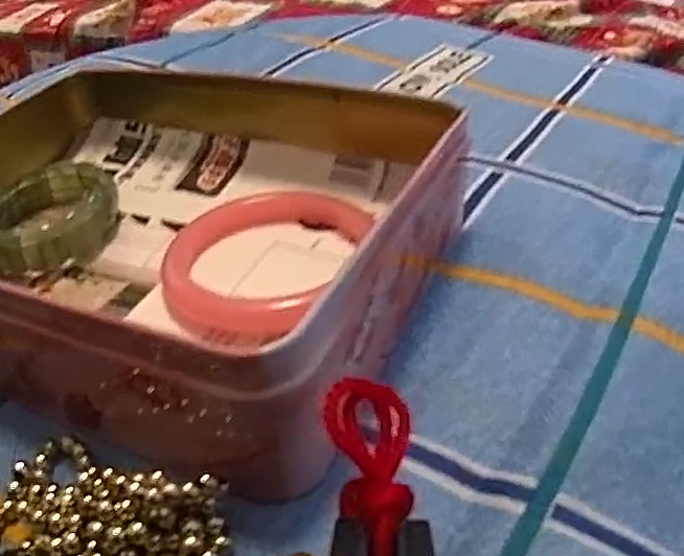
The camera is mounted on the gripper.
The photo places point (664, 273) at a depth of 0.214 m.
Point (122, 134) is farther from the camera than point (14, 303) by 0.156 m.
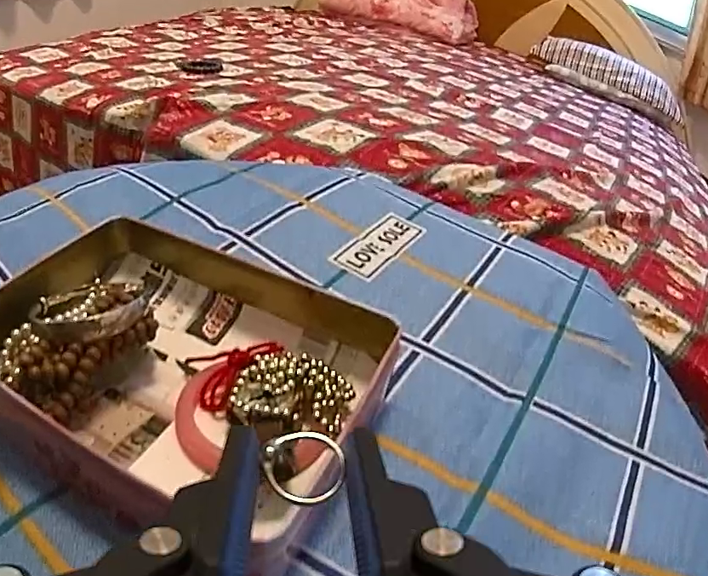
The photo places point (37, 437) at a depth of 0.187 m.
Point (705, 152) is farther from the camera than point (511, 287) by 1.475 m.
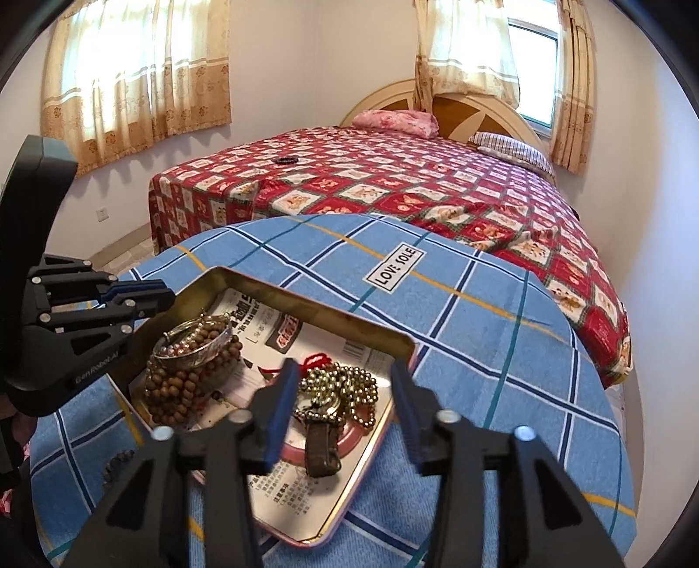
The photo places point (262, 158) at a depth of 0.869 m.
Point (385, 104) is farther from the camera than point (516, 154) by 0.572 m.
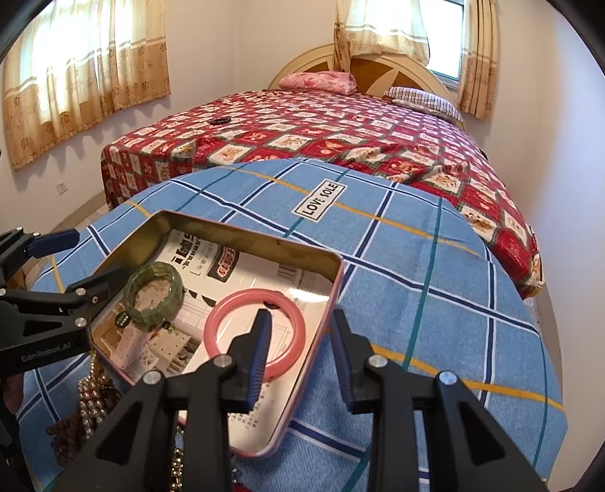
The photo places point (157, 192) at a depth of 0.317 m.
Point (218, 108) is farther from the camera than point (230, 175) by 0.686 m.
